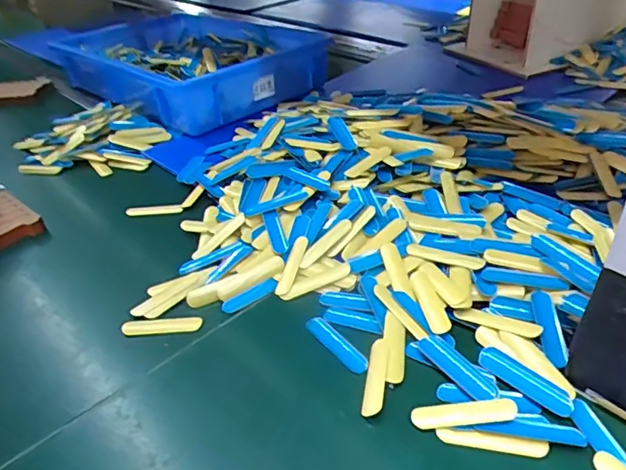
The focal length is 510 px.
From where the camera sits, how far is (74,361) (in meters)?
0.38

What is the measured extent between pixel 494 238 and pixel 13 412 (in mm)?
401

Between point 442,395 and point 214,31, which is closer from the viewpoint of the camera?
point 442,395

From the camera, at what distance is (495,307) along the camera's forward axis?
1.265 feet

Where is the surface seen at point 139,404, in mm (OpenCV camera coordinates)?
(-120, 116, 354)

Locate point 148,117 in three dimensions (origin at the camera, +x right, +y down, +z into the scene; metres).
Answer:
(-0.240, -0.171, 0.748)

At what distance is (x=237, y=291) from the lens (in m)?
0.44

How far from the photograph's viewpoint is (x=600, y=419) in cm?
31.1

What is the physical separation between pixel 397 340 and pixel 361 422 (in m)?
0.07

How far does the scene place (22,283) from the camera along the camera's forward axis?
515mm

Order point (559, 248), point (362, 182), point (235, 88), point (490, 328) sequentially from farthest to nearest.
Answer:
1. point (235, 88)
2. point (362, 182)
3. point (559, 248)
4. point (490, 328)

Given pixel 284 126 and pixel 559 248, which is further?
pixel 284 126

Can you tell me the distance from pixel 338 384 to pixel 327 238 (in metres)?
0.15

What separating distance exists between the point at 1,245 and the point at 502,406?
0.50 m

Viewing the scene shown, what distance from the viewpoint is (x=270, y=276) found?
448 millimetres

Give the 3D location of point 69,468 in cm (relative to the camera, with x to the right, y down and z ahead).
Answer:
(-15.2, 14.5, 31.9)

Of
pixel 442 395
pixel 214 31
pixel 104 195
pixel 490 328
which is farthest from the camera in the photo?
pixel 214 31

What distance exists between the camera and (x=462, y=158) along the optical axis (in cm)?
55.3

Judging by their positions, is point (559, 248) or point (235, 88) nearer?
point (559, 248)

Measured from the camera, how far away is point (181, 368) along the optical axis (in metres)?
0.38

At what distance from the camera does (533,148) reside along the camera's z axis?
548 millimetres

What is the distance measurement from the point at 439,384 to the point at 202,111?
0.54 m

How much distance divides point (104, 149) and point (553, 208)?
562mm
